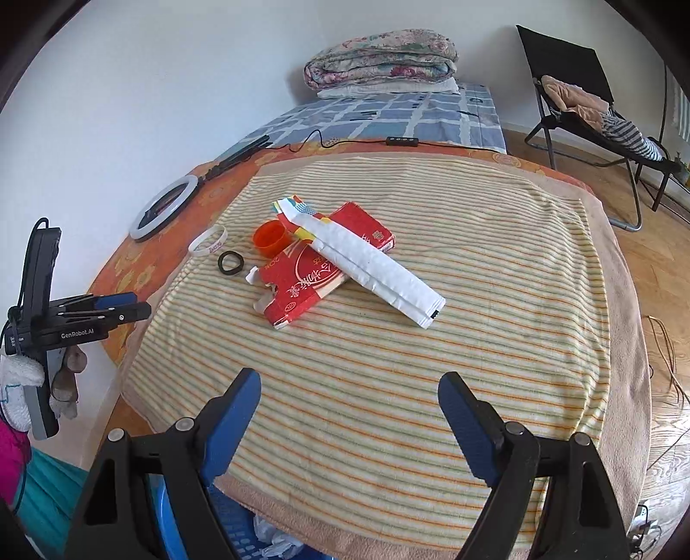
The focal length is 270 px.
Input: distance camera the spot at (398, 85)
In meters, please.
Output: About 0.917 m from the camera.
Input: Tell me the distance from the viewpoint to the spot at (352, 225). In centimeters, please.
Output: Roughly 27.9 cm.
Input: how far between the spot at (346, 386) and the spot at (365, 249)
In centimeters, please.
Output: Somewhere around 12.6 cm.
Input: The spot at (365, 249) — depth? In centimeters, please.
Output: I'd estimate 24.8 cm.
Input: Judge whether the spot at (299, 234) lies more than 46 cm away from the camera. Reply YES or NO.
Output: NO.
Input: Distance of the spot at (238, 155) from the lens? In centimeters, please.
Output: 61.0 cm.
